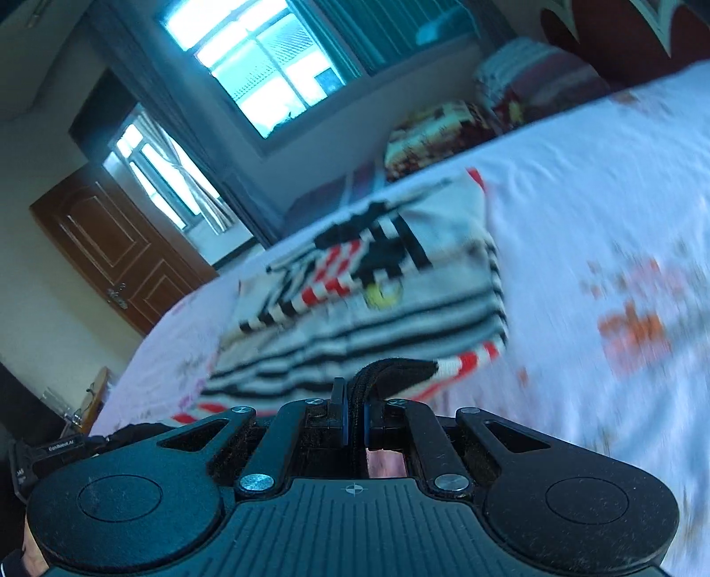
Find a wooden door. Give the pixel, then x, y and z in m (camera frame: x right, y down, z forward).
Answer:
(116, 248), at (-1.774, -0.440, 1.966)

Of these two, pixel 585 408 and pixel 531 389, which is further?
pixel 531 389

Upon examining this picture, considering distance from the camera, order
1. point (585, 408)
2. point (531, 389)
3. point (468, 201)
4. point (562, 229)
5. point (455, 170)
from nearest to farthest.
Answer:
point (585, 408) → point (531, 389) → point (562, 229) → point (468, 201) → point (455, 170)

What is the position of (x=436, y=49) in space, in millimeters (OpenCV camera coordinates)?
(475, -1501, 1450)

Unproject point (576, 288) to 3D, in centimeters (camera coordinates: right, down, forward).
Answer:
(19.0, -1.7, 23.8)

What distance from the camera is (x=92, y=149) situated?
6.081 ft

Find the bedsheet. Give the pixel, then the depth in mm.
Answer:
(621, 248), 231 mm

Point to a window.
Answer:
(266, 58)

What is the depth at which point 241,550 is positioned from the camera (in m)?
0.039

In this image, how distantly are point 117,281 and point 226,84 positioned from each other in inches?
61.80

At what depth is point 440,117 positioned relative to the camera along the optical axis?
131.9 centimetres

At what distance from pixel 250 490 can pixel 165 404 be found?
58.7 cm

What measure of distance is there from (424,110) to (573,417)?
6.017 ft

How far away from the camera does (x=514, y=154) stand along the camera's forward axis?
46.5 cm

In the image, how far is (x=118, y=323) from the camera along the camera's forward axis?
193.1 centimetres

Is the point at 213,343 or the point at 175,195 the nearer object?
the point at 213,343

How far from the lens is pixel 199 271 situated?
2650 mm

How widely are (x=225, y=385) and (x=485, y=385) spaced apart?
0.361 m

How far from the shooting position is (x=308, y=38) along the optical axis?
155.5 cm

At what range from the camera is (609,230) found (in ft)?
0.829
